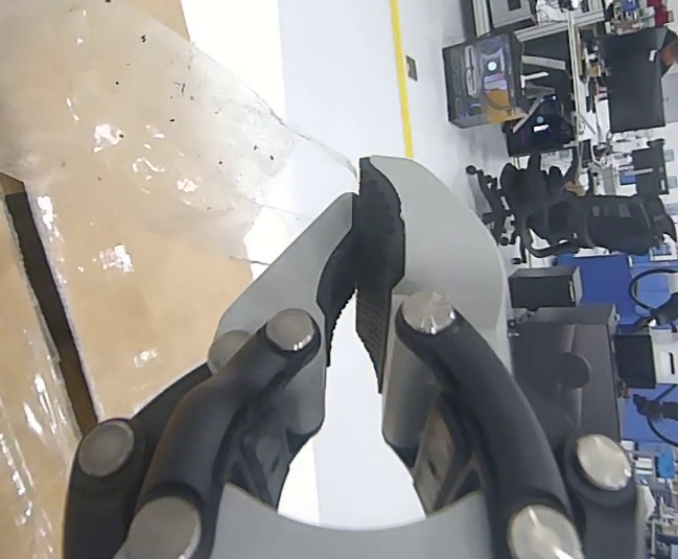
Which of pixel (414, 362) and pixel (498, 203) is the camera farther from?
pixel (498, 203)

How far off is pixel (546, 145) from whoever took this picture?
4030 mm

How far off is pixel (545, 249) from pixel (463, 298)?
3510 mm

How far is pixel (463, 298) from me, looking through this camera?
91 mm

How far from the camera would you say pixel (545, 249) is?
3330 mm

how far apart pixel (108, 217) and pixel (546, 145)
4350 mm

How far from pixel (498, 203) is pixel (414, 362)?
3315 mm

How far does the camera sit from pixel (211, 300)?
280 mm

